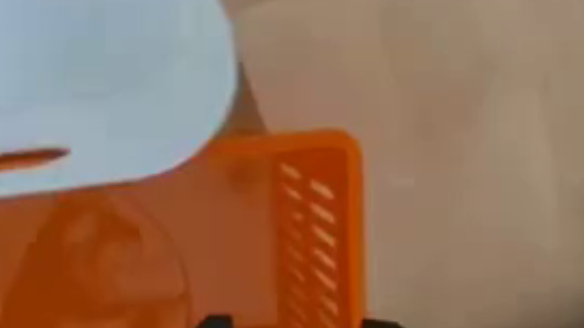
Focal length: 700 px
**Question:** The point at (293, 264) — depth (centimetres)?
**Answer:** 22.6

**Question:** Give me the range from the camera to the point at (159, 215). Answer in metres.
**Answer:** 0.230

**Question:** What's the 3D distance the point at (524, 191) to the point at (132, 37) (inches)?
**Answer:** 5.7

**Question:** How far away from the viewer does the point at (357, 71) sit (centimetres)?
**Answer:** 23.2

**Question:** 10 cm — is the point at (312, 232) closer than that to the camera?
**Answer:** no

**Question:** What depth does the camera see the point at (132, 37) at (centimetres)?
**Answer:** 21.6

